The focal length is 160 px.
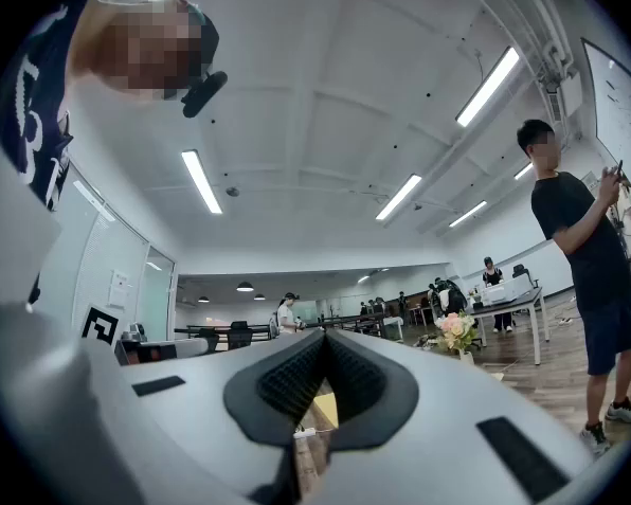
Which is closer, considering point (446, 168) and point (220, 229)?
point (446, 168)

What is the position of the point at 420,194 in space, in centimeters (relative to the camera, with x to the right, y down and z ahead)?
(261.1, -146.3, 340.3)

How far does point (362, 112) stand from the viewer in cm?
207.1

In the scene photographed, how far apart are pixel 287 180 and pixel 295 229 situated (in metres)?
1.34

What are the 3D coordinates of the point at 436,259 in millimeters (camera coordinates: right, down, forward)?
(4392, 272, 4937)

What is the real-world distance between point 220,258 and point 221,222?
1008 mm

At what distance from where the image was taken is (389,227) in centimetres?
500.2

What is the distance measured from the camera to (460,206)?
3803 mm

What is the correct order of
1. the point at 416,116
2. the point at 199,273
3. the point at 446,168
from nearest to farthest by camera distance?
1. the point at 416,116
2. the point at 446,168
3. the point at 199,273

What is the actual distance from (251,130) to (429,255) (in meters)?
6.18

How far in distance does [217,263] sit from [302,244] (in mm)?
2122

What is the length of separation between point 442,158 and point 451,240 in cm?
398.2

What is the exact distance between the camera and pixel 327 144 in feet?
8.68

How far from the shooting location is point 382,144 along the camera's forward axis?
8.351 feet

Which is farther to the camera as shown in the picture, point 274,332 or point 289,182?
point 289,182

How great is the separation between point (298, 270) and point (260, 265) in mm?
885

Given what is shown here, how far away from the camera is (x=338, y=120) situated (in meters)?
2.21

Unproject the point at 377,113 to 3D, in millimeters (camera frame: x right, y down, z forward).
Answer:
(1004, -2328, 2066)

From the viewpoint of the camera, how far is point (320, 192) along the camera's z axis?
3.76 metres

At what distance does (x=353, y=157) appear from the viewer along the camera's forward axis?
2.89m

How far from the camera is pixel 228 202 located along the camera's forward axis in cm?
370.5

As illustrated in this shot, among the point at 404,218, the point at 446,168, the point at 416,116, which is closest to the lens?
the point at 416,116

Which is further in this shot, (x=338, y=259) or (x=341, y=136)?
(x=338, y=259)
